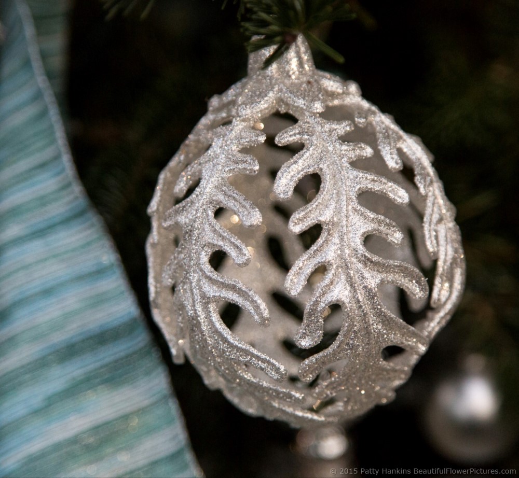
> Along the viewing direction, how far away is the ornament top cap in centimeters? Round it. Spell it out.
Twenty-three centimetres.
